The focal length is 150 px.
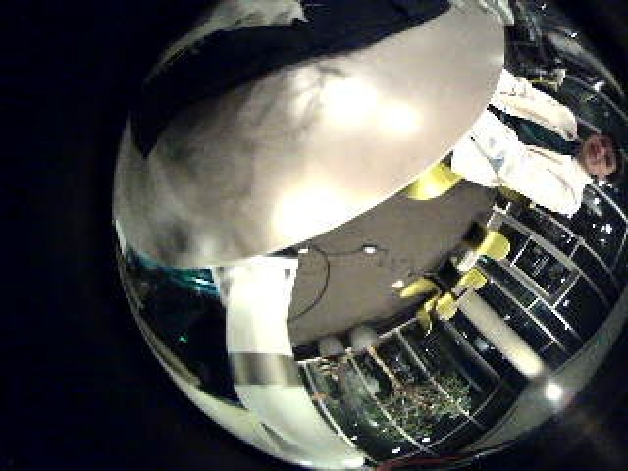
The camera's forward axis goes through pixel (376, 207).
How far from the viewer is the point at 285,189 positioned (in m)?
0.100

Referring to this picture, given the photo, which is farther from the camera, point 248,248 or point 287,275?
point 287,275

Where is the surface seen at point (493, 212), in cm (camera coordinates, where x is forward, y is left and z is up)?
(278.4, -263.7, -12.3)

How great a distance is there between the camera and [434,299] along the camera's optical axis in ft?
6.414

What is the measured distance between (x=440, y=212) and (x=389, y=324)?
116.40 inches

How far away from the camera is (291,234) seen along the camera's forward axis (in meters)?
0.119

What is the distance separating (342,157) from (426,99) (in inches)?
3.92

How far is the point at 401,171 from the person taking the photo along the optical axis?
0.474 feet

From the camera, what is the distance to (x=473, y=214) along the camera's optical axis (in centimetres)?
218.3

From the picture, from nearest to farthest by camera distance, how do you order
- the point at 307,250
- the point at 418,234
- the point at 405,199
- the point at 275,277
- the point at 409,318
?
the point at 275,277 → the point at 307,250 → the point at 405,199 → the point at 418,234 → the point at 409,318

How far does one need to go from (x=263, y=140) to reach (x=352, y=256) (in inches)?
51.34

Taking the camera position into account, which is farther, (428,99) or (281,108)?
(428,99)

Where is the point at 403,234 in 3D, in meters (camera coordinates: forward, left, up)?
(1.469, -0.268, -0.275)

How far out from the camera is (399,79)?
0.098m

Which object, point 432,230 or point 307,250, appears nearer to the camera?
point 307,250

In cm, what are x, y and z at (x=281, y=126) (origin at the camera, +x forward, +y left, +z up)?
(7.9, 6.3, 5.4)

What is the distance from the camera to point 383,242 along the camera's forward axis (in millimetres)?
1389

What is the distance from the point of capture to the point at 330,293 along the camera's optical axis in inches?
55.27

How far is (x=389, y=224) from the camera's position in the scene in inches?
51.56

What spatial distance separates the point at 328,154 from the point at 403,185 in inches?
3.26

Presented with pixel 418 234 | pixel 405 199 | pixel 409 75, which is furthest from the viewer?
pixel 418 234

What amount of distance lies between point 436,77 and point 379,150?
0.099m

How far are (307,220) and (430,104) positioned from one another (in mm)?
160
